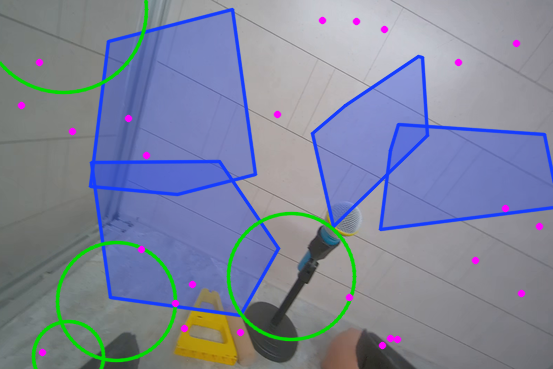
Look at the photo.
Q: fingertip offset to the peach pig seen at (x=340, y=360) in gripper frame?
Right 15 cm, down 28 cm, forward 17 cm.
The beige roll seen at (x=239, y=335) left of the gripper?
Yes.
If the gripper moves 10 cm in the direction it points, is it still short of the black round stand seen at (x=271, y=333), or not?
Yes.
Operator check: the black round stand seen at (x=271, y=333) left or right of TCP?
Right.
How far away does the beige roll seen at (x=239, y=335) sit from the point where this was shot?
38 cm.
